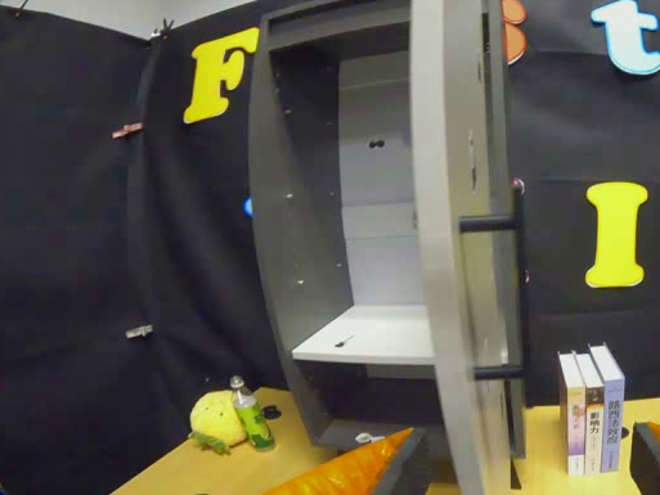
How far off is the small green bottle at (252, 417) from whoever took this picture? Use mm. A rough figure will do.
It's roughly 839 millimetres from the lens.
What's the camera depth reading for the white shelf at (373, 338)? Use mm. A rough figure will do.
I'd say 695 millimetres.
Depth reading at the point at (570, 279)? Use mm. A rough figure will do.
903 millimetres or so.
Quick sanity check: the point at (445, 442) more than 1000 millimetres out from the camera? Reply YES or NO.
NO
